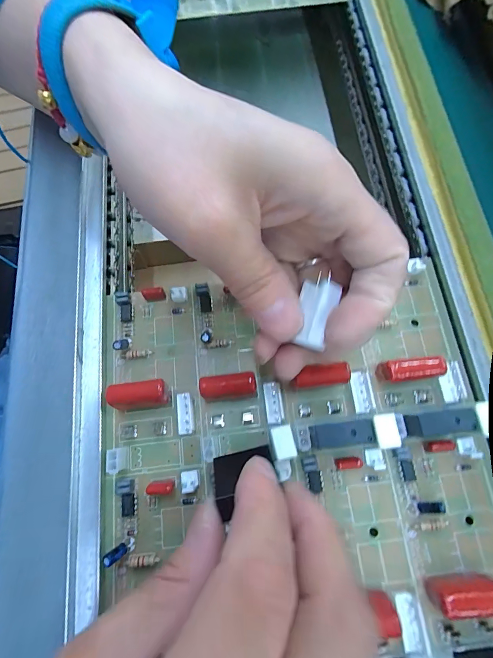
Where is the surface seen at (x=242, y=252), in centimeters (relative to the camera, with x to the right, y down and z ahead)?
(-0.1, -2.5, 11.1)

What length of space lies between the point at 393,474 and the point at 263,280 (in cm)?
11.8

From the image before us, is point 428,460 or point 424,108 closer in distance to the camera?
point 428,460

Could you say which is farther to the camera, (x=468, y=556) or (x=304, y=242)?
(x=468, y=556)

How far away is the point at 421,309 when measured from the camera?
18.9 cm

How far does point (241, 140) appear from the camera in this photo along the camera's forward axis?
100 mm

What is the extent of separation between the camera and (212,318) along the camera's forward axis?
0.191 meters

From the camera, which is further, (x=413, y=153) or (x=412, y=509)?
(x=413, y=153)

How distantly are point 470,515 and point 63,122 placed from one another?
10.21 inches

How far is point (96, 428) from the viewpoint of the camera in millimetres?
173

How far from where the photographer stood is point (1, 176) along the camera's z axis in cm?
49.8

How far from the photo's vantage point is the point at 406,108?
21.8 cm

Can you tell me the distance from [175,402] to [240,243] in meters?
0.101

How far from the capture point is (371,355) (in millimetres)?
183

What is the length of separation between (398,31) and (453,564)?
32.4 cm

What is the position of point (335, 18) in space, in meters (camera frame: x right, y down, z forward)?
(0.072, -0.249, 0.265)

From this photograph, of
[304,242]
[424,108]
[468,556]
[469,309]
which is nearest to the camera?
[304,242]

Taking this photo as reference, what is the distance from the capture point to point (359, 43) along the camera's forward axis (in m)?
0.251

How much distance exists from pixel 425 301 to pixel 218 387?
0.125m

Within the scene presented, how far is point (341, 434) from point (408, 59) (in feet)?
0.813

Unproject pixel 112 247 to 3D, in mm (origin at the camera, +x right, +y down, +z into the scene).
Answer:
(-82, -50, 207)

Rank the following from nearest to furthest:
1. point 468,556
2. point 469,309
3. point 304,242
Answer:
point 304,242
point 468,556
point 469,309

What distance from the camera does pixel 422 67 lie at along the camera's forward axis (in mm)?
216
